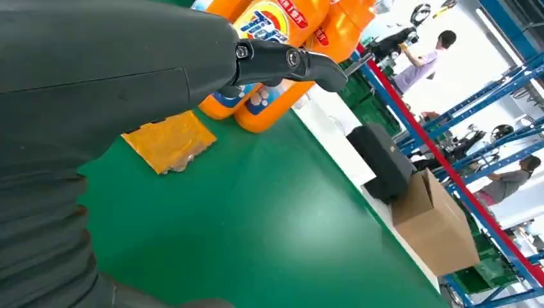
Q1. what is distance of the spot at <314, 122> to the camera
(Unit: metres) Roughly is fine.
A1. 0.67 m

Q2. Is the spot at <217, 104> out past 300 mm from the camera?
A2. Yes

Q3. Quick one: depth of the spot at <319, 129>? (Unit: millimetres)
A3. 673 mm

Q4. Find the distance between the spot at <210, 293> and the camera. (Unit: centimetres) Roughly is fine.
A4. 25 cm

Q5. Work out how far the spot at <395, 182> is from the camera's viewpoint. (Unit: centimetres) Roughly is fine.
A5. 71 cm

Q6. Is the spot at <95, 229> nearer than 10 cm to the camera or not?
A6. No

